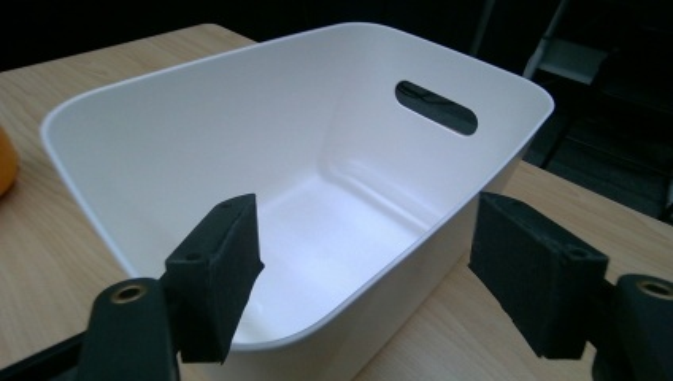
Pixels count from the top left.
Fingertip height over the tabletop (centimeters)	16.3
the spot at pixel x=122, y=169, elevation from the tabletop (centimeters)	8.9
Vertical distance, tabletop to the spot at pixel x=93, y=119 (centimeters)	12.3
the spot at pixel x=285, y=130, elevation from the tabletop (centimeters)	6.2
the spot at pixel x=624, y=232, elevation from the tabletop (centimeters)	0.0
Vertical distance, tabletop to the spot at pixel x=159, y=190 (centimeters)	6.4
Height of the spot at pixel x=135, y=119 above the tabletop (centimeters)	11.5
